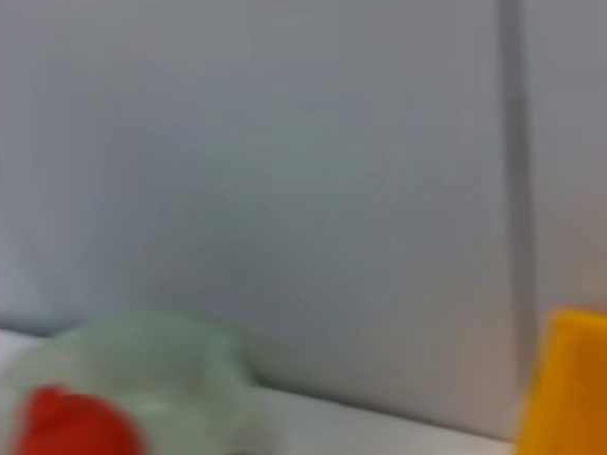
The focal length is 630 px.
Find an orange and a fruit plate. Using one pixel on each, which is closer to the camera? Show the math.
Orange: at (72, 444), depth ≈ 40.2 cm
Fruit plate: at (169, 355), depth ≈ 48.1 cm
Comparison: 40.2 < 48.1
Closer to the camera: orange
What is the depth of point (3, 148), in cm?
46.6
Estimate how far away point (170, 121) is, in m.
0.387
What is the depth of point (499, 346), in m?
0.369
